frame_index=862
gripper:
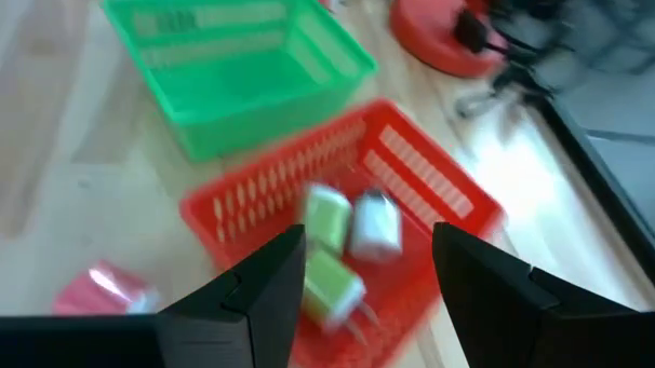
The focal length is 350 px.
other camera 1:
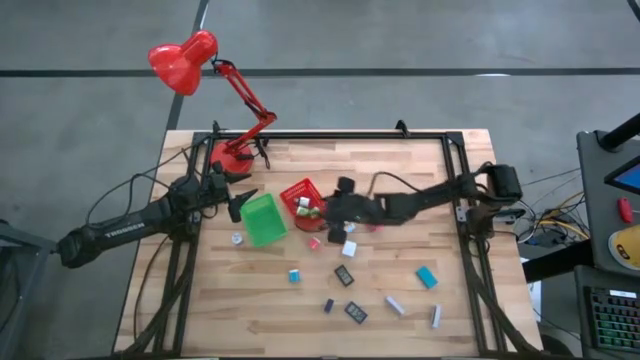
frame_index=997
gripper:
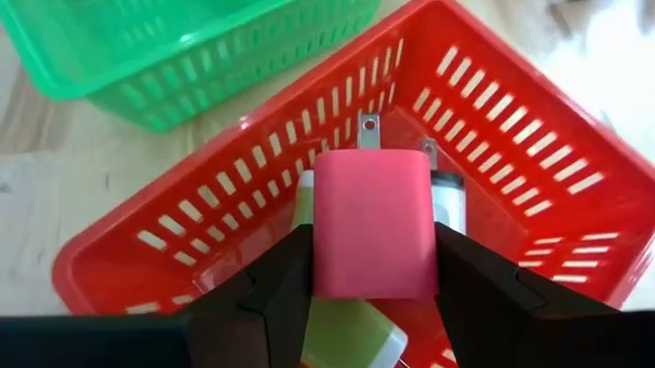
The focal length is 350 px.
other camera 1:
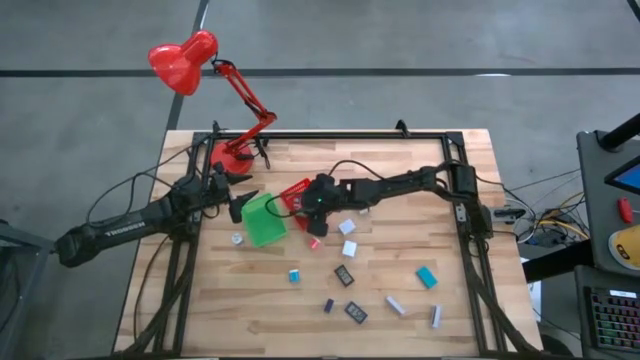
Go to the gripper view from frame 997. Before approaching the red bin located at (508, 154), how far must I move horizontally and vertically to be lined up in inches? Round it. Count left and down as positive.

-2, -1

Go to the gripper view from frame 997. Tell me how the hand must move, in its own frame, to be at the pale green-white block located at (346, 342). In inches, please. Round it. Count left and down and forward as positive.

0, 1, 0

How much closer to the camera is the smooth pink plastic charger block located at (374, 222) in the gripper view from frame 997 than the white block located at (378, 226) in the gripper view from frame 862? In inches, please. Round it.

5

